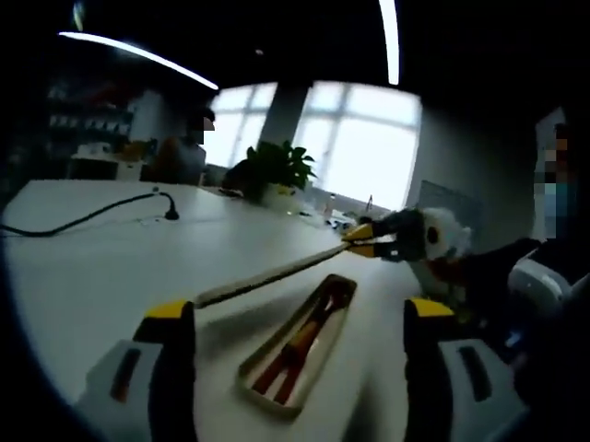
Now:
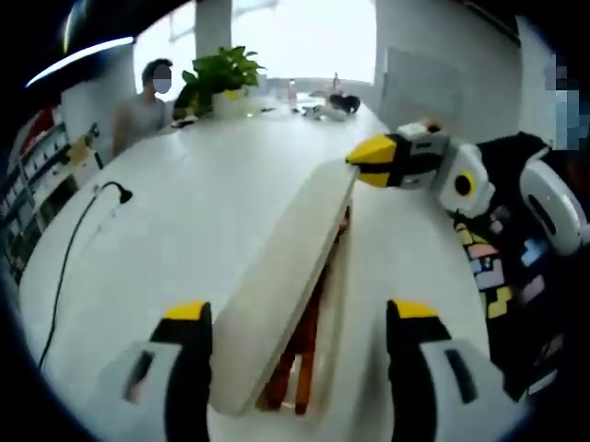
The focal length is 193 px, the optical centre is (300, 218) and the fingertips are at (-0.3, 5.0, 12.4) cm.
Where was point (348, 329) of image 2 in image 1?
[335, 361]
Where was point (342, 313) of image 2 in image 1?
[333, 349]
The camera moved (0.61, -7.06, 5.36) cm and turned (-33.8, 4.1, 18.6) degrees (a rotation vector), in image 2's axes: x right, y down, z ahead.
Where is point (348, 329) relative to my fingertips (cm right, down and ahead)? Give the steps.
In image 1: (335, 361)
Lens distortion: too large to triangulate
Depth ≈ 13.3 cm
Right of the camera ≈ 3.8 cm
Down from the camera ≈ 8.9 cm
Offset = (right, down, depth) - fingertips = (3.8, 8.9, 13.3) - (-0.3, 5.0, 12.4) = (4.1, 3.9, 0.9) cm
Between the fingers? no
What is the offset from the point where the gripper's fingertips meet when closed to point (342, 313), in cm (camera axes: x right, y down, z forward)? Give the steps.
In image 1: (333, 349)
Lens distortion: too large to triangulate
Depth ≈ 14.3 cm
Right of the camera ≈ 3.5 cm
Down from the camera ≈ 7.9 cm
Offset = (right, down, depth) - fingertips = (3.5, 7.9, 14.3) - (-0.3, 5.0, 12.4) = (3.8, 2.9, 1.9) cm
Between the fingers? no
